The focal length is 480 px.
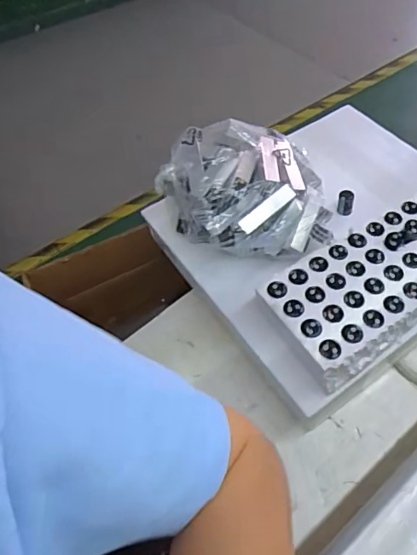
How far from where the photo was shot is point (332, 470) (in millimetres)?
550

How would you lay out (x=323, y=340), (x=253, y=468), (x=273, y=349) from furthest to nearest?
(x=273, y=349) → (x=323, y=340) → (x=253, y=468)

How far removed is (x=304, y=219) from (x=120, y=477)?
1.465 feet

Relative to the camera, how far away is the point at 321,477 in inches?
21.52

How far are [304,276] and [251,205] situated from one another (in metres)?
0.11

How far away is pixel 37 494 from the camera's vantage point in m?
0.20

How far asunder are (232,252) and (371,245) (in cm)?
18.5

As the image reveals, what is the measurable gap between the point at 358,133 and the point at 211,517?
656 mm

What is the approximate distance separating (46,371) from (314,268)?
428mm

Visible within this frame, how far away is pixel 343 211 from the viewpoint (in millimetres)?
690

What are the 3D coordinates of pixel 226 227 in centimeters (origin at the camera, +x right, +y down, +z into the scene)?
(2.4, -6.4, 60.2)

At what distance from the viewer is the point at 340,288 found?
561mm

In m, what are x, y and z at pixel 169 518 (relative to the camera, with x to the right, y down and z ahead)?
(-0.018, 0.121, 0.262)

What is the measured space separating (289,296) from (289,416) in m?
0.15

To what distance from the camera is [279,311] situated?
1.825 feet

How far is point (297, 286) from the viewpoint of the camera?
57.1 cm

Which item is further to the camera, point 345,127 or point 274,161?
point 345,127

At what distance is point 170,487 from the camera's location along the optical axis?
255mm

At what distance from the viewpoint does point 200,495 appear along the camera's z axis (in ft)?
0.88

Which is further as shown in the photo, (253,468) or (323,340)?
(323,340)

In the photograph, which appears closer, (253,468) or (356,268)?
(253,468)

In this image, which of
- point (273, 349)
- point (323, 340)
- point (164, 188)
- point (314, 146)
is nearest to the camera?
point (323, 340)

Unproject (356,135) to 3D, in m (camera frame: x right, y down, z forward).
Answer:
(0.244, -0.235, 0.756)
